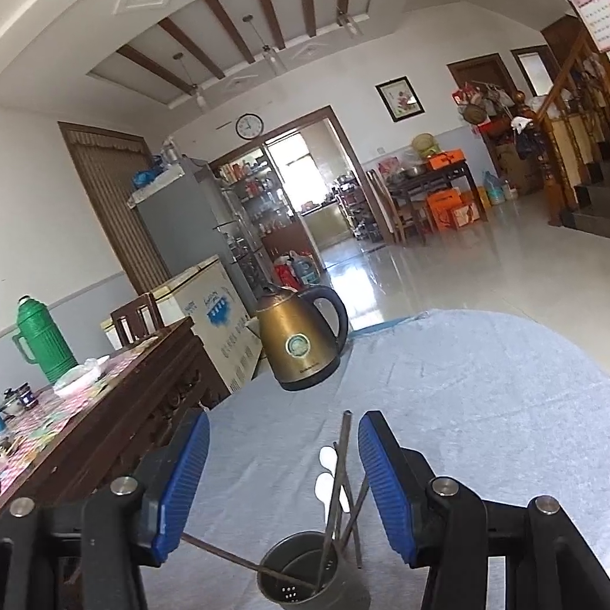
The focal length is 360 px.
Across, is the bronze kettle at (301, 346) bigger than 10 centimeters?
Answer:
yes
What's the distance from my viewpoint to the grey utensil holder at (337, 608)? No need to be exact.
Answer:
It's about 24 centimeters away.
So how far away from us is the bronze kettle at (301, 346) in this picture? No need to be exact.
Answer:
I'd say 76 centimeters.
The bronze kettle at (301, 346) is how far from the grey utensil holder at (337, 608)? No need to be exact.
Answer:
55 centimeters or so.
